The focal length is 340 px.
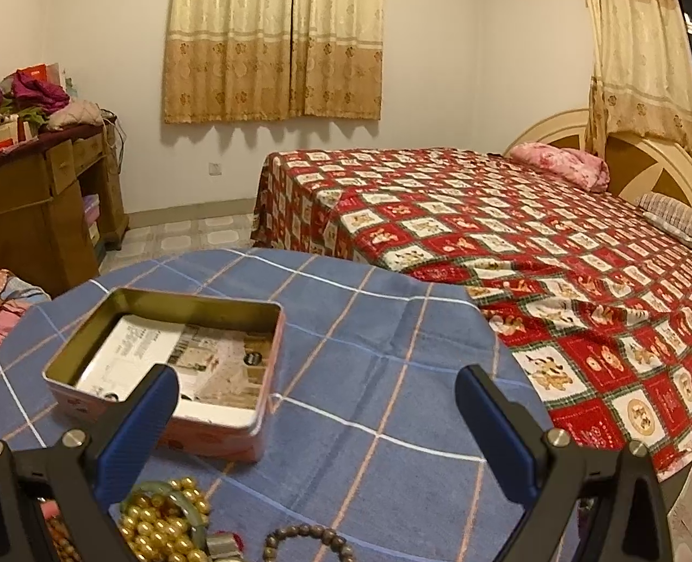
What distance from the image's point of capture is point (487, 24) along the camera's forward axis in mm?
2041

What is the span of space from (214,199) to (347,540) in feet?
7.58

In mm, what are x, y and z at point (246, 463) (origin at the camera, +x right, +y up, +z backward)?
(-72, -138, -215)

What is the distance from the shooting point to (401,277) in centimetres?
43.7

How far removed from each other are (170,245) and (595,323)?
198.8cm

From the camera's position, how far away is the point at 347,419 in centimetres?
26.3

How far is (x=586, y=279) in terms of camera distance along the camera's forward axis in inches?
19.35

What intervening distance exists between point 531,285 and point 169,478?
1.652 feet

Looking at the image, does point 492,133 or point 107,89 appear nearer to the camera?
point 107,89

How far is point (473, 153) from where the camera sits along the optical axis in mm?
1825

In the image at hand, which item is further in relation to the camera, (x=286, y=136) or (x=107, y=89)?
(x=286, y=136)

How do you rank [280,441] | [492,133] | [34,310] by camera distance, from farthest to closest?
[492,133] > [34,310] > [280,441]

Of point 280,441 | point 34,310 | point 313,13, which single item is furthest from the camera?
point 313,13

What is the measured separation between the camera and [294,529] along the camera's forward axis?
0.17 metres

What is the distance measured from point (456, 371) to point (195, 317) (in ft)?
0.91

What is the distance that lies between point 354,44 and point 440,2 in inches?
38.72

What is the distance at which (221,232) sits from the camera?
1.97 m

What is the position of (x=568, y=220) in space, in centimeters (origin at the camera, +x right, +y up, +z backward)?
(71.9, 18.5, -88.2)

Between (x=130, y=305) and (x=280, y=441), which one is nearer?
(x=280, y=441)

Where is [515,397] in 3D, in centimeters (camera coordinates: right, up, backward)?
(16.1, -10.9, -27.2)

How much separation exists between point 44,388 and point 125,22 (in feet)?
7.39

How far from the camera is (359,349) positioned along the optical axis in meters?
0.34

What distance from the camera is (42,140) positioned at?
0.65 metres
